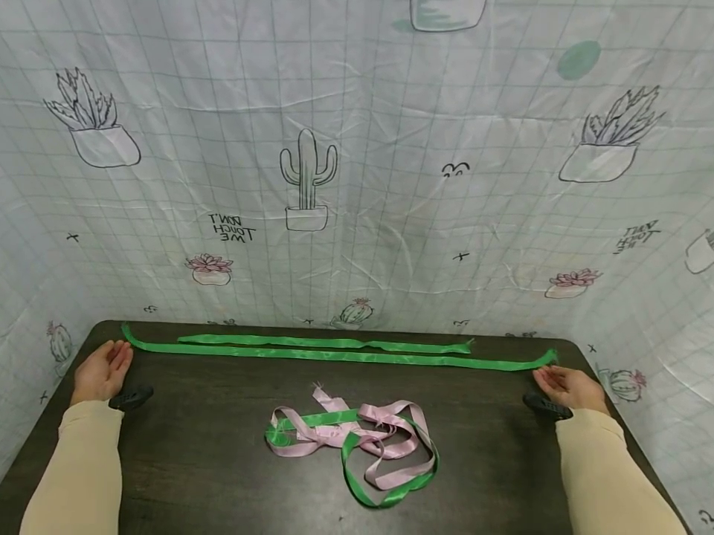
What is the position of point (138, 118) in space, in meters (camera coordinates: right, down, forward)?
(-0.249, -0.190, 0.379)

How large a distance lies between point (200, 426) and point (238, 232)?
35.9 centimetres

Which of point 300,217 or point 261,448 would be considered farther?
point 261,448

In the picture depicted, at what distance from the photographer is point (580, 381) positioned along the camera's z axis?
61.4 cm

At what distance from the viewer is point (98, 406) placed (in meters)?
0.455

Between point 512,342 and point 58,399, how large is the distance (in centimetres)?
84.5

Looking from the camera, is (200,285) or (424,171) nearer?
(424,171)

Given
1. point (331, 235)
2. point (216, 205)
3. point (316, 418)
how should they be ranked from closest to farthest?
point (216, 205), point (331, 235), point (316, 418)

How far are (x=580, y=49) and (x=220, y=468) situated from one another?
2.333ft

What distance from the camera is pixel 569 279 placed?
631 millimetres

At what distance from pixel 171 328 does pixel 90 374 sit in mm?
181

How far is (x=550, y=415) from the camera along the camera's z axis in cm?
55.7

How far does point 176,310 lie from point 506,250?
1.937ft

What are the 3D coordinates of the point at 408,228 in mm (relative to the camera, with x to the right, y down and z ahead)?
(71, -60, 518)

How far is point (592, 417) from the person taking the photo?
53.0 cm

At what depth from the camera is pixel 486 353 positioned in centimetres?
73.1

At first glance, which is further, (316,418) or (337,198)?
(316,418)

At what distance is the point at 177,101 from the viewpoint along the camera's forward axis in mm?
366

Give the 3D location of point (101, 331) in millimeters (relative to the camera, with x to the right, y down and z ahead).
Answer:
(-517, 145, 663)

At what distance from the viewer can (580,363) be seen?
0.753m

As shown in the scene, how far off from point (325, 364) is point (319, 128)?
1.510 feet

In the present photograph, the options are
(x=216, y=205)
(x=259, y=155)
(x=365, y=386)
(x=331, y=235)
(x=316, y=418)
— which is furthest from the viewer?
(x=365, y=386)

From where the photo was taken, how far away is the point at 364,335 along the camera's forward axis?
0.742 m
